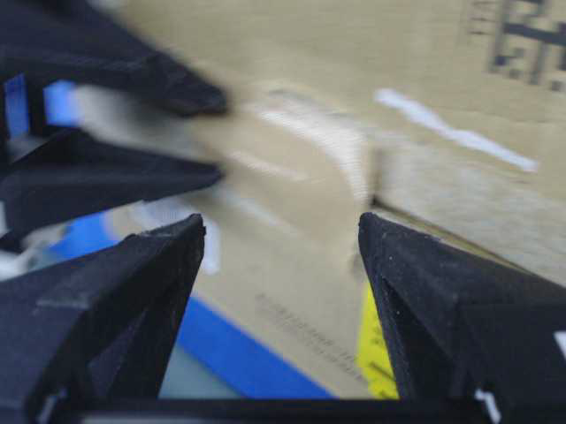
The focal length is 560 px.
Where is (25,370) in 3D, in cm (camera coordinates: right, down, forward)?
(-2.8, 1.9, 6.4)

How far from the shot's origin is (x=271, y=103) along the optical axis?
17.1 cm

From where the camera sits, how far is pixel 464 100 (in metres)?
0.129

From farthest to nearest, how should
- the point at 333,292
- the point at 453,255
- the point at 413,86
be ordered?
1. the point at 333,292
2. the point at 413,86
3. the point at 453,255

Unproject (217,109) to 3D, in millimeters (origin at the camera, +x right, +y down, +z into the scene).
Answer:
(-18, -33, 185)

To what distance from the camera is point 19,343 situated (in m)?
0.069

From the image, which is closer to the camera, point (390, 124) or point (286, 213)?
point (390, 124)

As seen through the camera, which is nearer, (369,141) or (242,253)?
(369,141)

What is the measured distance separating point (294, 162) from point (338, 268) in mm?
36

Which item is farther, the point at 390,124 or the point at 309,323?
the point at 309,323

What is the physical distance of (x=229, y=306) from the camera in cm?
23.5

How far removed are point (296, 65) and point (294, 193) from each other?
1.62 inches

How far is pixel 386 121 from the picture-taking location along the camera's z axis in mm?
145

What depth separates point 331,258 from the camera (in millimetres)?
179

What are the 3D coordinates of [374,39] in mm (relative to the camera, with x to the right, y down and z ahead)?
(25, -42, 139)

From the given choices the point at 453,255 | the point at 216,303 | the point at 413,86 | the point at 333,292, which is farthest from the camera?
the point at 216,303

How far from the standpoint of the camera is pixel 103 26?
0.172 metres

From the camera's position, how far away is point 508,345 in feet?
0.234

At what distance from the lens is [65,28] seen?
0.505ft

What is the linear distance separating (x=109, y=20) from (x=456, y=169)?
11.3cm

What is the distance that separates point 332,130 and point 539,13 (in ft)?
0.201

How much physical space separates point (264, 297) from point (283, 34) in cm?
10.0

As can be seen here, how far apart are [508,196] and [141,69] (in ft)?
0.344
